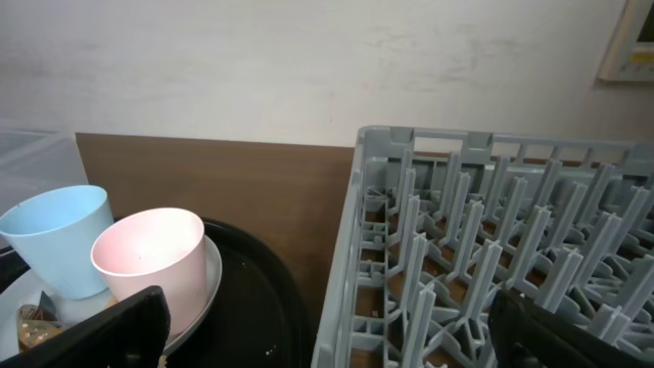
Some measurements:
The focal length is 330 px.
Question: What's the remaining forward stroke to the pale plate @ (21,294)?
Options: 1.3 in | 2.8 in | 6.0 in | 0.6 in
Answer: 6.0 in

Question: Compared with the jaws, is the pale plate @ (21,294) on the left or the right?
Options: right | left
Answer: left

